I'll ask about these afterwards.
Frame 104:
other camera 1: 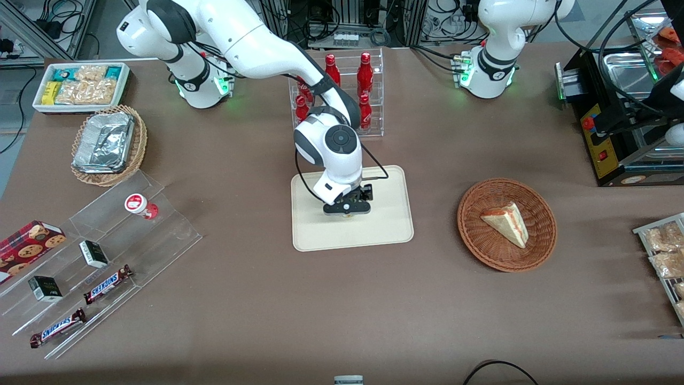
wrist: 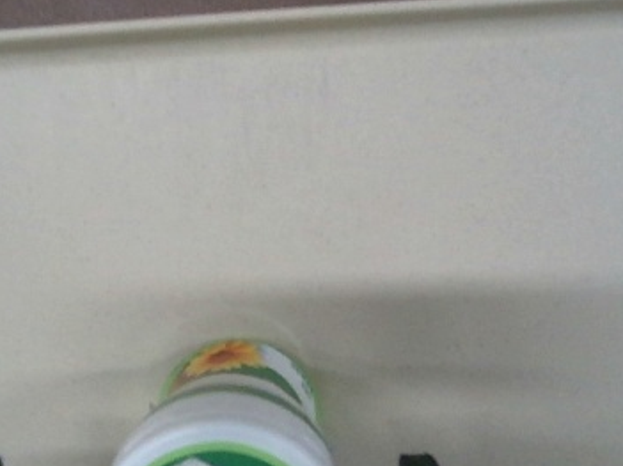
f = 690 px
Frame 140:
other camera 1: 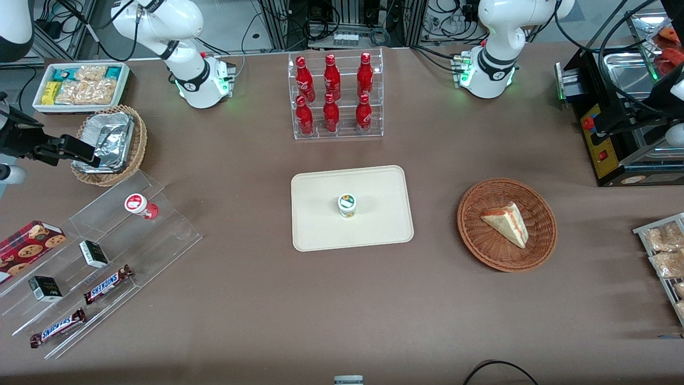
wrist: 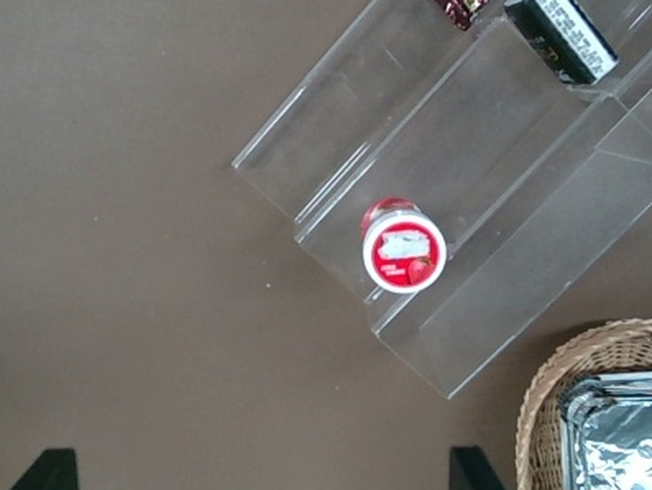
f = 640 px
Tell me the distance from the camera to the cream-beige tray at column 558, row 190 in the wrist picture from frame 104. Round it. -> Maybe 9 in.
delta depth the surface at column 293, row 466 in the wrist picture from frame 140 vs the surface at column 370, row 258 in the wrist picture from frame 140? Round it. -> My estimate is 9 in.
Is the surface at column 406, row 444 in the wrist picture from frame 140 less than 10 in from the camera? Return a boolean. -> false
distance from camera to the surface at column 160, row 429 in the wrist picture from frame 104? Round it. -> Roughly 6 in from the viewpoint.
